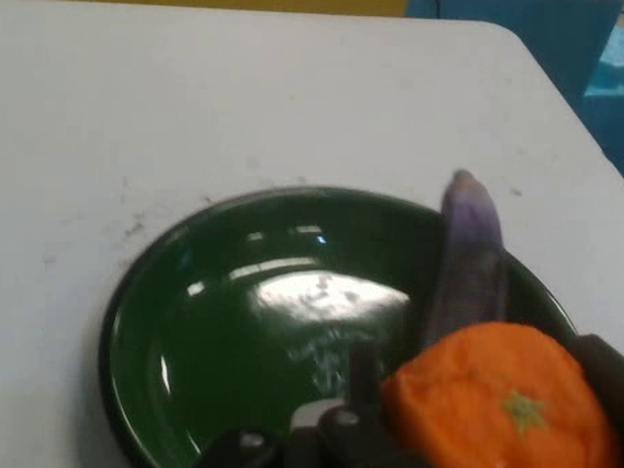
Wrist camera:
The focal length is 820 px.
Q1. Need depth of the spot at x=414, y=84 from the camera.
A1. Roughly 61.4 cm.

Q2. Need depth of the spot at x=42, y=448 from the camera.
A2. Roughly 34.7 cm.

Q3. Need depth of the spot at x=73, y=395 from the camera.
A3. Roughly 36.8 cm.

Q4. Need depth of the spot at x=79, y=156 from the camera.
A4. Roughly 48.9 cm.

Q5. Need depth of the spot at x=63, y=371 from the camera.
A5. Roughly 37.7 cm.

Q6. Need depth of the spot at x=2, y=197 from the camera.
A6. Roughly 45.3 cm.

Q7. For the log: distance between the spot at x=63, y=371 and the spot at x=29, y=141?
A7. That's roughly 17.3 cm.

